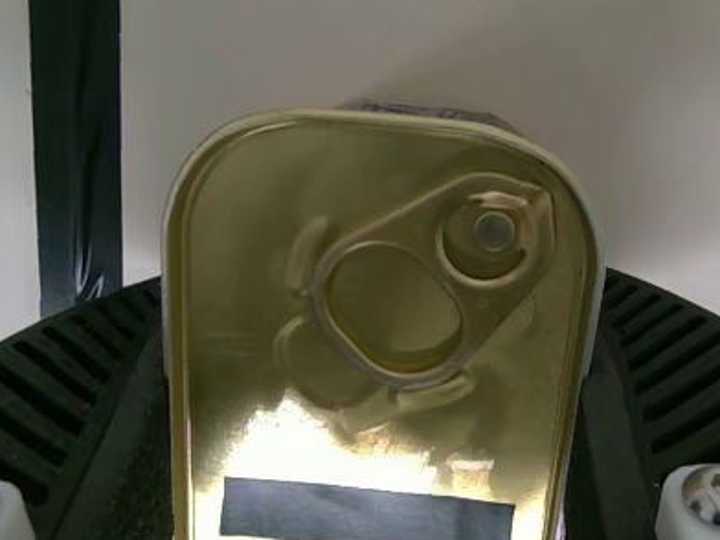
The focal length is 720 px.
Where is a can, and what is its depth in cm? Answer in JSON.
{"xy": [381, 276], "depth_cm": 9.1}
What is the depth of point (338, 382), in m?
0.09
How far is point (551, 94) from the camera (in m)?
0.14
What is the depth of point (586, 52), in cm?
13.7
